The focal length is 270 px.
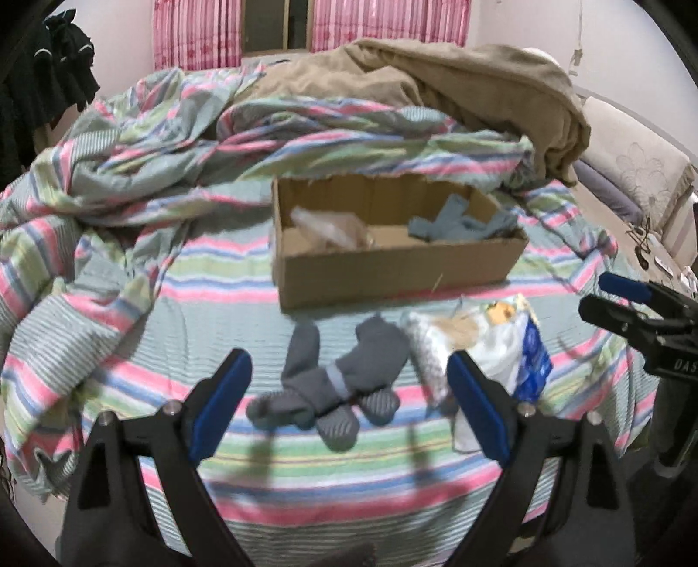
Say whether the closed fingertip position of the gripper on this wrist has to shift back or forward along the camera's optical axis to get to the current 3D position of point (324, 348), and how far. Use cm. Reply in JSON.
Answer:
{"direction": "forward", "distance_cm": 7.4}

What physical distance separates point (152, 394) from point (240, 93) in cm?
46.1

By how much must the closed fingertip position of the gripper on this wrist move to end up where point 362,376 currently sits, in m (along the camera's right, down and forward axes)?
(0.010, 0.024, 0.030)

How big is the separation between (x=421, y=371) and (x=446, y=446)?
0.063 metres

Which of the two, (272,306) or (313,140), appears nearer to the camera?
(272,306)

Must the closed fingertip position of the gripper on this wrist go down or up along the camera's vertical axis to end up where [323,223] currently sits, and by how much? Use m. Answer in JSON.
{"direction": "up", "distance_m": 0.084}

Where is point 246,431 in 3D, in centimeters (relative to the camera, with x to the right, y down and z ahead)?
(-6.9, 10.2, 15.5)

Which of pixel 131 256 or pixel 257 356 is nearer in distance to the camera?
pixel 257 356

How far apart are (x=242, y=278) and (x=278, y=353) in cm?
9.5

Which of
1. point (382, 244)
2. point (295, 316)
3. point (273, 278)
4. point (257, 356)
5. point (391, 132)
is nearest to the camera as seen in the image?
point (257, 356)

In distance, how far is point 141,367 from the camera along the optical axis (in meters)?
0.172

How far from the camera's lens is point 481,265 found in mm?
241

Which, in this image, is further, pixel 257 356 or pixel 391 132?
pixel 391 132

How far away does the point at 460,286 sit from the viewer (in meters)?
0.262

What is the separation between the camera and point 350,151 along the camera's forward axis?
0.321 meters

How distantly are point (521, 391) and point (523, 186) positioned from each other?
0.394 metres

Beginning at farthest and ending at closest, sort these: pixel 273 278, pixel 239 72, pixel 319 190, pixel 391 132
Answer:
pixel 239 72
pixel 391 132
pixel 319 190
pixel 273 278

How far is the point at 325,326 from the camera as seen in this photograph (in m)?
0.217

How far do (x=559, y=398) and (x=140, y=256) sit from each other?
0.457 meters

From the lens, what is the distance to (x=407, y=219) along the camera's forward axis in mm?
324

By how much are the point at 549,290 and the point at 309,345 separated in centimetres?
31.1

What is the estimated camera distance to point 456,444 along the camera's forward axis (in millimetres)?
158

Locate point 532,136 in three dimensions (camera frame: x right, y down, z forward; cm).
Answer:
(32.0, -25.2, 32.8)

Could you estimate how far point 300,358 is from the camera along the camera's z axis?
0.181 metres

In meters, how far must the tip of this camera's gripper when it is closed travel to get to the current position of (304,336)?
0.074

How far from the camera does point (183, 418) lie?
0.065 metres

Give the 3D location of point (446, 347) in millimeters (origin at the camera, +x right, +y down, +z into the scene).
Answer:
(72, 47, 180)
